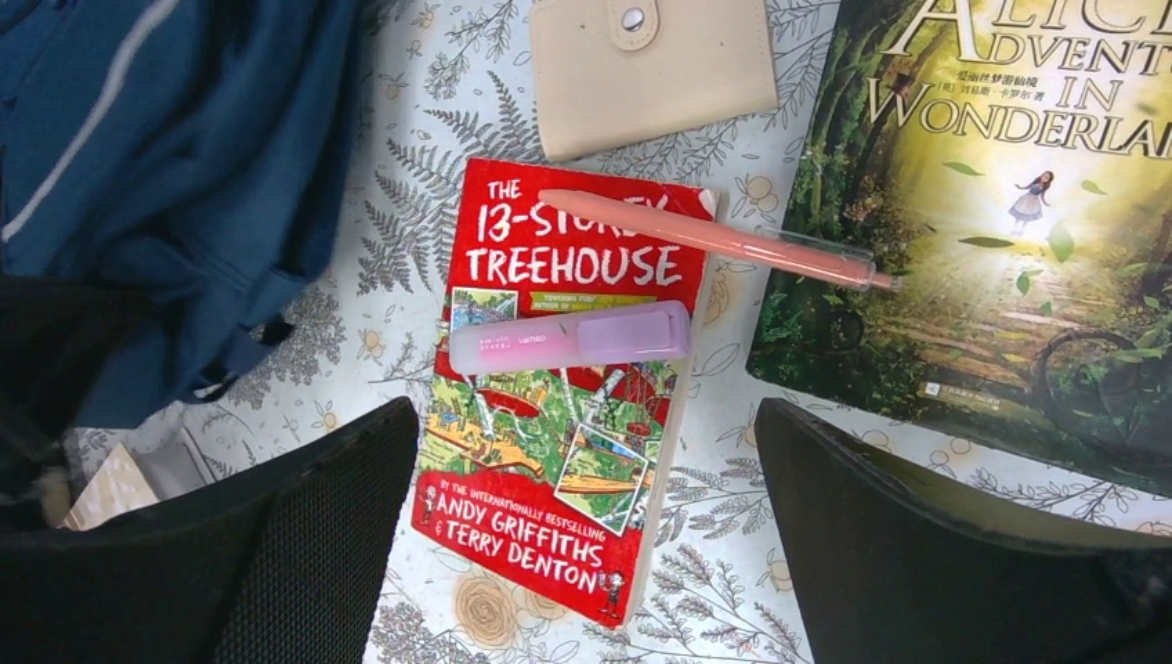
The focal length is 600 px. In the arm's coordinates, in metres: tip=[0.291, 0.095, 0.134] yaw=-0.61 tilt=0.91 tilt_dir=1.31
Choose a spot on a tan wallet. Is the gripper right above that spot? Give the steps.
Tan wallet: pixel (653, 68)
Going straight down, the gripper lands at: (710, 368)
Gap right in the picture ≈ -0.020 m
Gap up in the picture ≈ 0.128 m
Picture right, in the arm's axes = (cos(yaw), sin(yaw)) = (cos(-0.61), sin(-0.61)) = (0.820, -0.573)
Picture up, in the arm's axes = (-sin(yaw), cos(yaw)) = (0.573, 0.820)
Move = gap right × picture right + gap up × picture up = -0.020 × (0.820, -0.573) + 0.128 × (0.573, 0.820) = (0.057, 0.116) m
New position = tip + move = (0.291, 0.095) + (0.057, 0.116) = (0.348, 0.211) m
Length of the move = √(0.057² + 0.116²) = 0.129 m
Lined up (within 0.02 m)? 0.129 ≥ 0.02, so no
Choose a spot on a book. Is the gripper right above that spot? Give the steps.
Book: pixel (547, 446)
Going straight down, the gripper lands at: (710, 368)
Gap right in the picture ≈ -0.073 m
Gap up in the picture ≈ -0.037 m
Picture right, in the arm's axes = (cos(yaw), sin(yaw)) = (cos(-0.61), sin(-0.61)) = (0.820, -0.573)
Picture up, in the arm's axes = (-sin(yaw), cos(yaw)) = (0.573, 0.820)
Move = gap right × picture right + gap up × picture up = -0.073 × (0.820, -0.573) + (-0.037) × (0.573, 0.820) = (-0.081, 0.011) m
New position = tip + move = (0.291, 0.095) + (-0.081, 0.011) = (0.210, 0.106) m
Length of the move = √((-0.081)² + 0.011²) = 0.082 m
Lined up (within 0.02 m)? 0.082 ≥ 0.02, so no
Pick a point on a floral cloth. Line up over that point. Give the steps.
Floral cloth: pixel (445, 109)
Going straight down, the gripper lands at: (710, 368)
Gap right in the picture ≈ -0.141 m
Gap up in the picture ≈ 0.133 m
Picture right, in the arm's axes = (cos(yaw), sin(yaw)) = (cos(-0.61), sin(-0.61)) = (0.820, -0.573)
Picture up, in the arm's axes = (-sin(yaw), cos(yaw)) = (0.573, 0.820)
Move = gap right × picture right + gap up × picture up = -0.141 × (0.820, -0.573) + 0.133 × (0.573, 0.820) = (-0.039, 0.190) m
New position = tip + move = (0.291, 0.095) + (-0.039, 0.190) = (0.252, 0.285) m
Length of the move = √((-0.039)² + 0.190²) = 0.194 m
Already lined up (within 0.02 m)? 0.194 ≥ 0.02, so no
